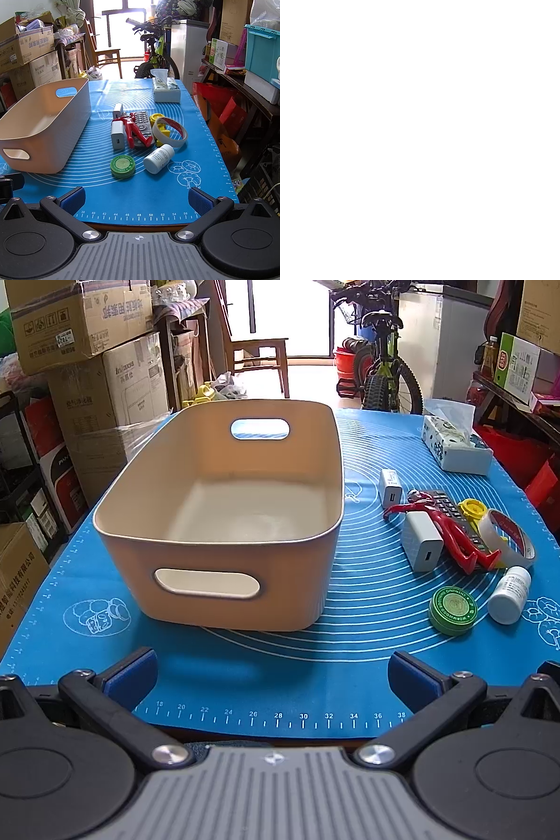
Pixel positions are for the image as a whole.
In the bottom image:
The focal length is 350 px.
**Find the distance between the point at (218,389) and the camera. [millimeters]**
1804 mm

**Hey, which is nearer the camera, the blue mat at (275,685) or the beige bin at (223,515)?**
the blue mat

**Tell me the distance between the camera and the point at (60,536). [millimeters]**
1117 mm

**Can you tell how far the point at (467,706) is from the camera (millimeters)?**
74 mm

